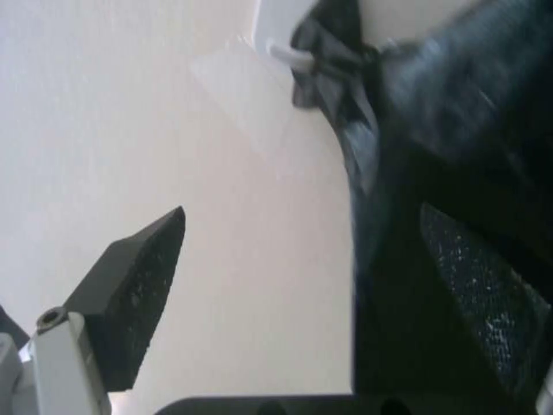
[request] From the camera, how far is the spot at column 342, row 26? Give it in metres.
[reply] Looks like 0.139 m.
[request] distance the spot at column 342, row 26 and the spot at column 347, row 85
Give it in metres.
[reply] Approximately 0.021 m.
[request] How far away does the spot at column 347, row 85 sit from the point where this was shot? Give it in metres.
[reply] The spot at column 347, row 85 sits about 0.146 m away.
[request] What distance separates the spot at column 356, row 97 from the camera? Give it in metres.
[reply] It's about 0.147 m away.
